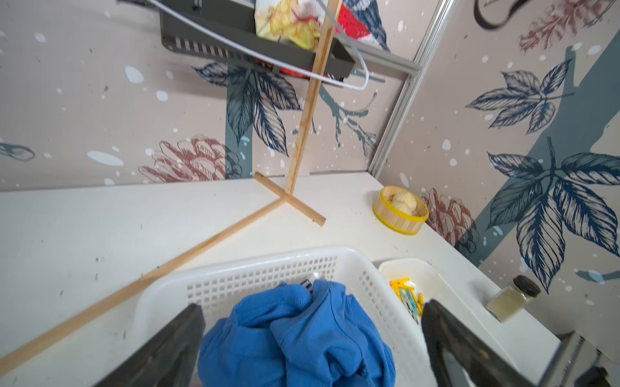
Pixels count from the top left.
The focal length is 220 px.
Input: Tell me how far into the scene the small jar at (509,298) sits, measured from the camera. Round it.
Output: About 19 in from the camera.
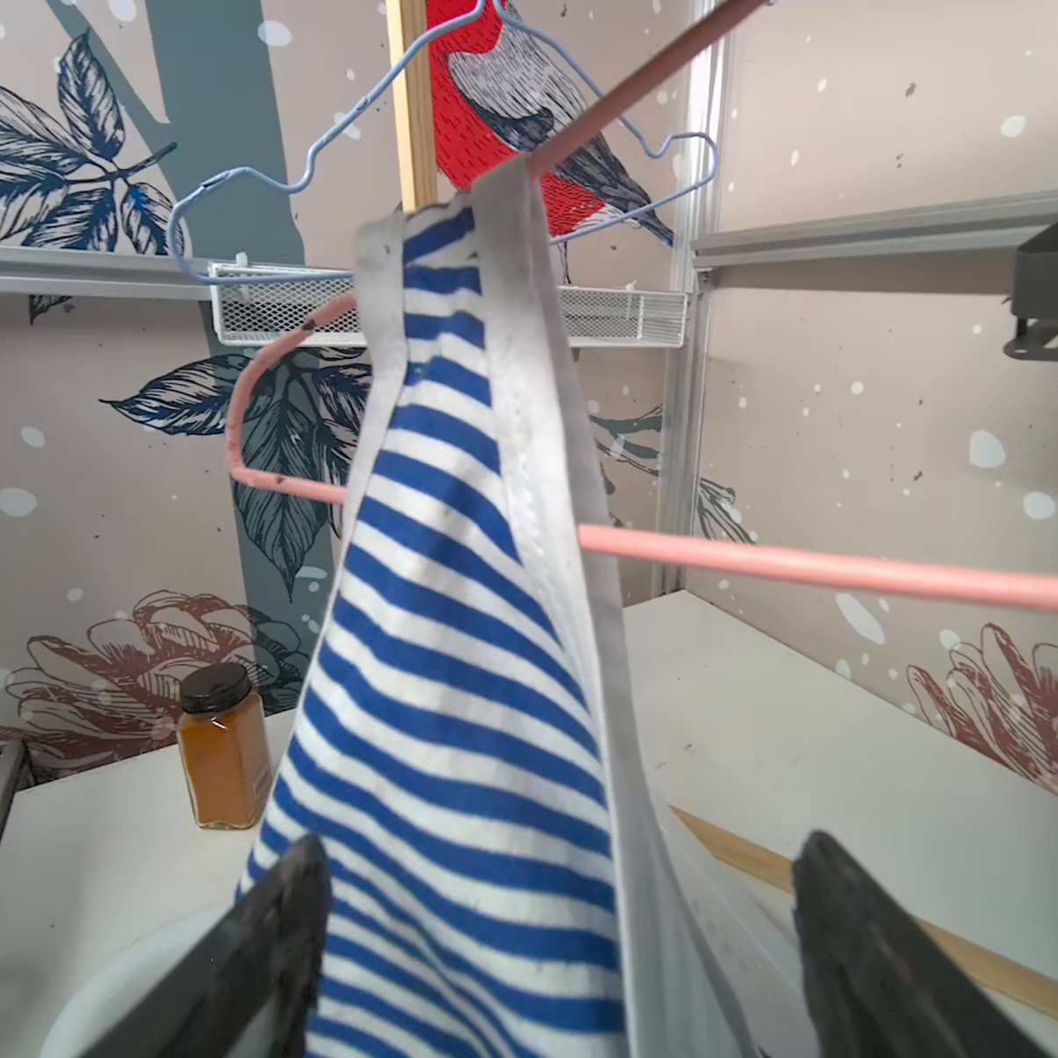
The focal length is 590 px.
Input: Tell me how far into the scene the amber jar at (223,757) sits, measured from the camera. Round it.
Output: About 16 in from the camera.
